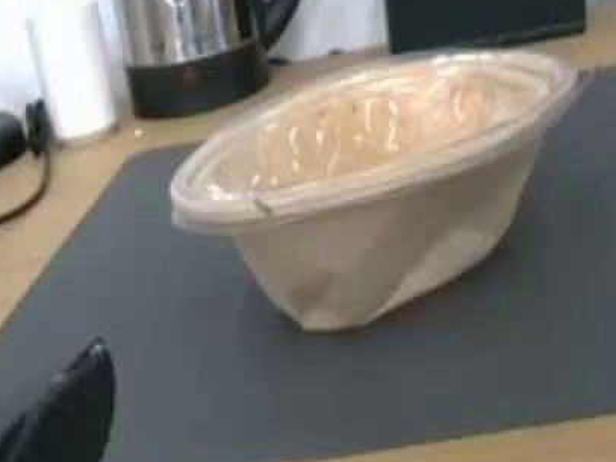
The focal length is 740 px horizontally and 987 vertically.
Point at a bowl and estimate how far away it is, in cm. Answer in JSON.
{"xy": [365, 187], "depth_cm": 29.0}
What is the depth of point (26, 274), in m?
0.48
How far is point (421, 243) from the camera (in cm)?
33.8
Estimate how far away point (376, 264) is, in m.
0.33
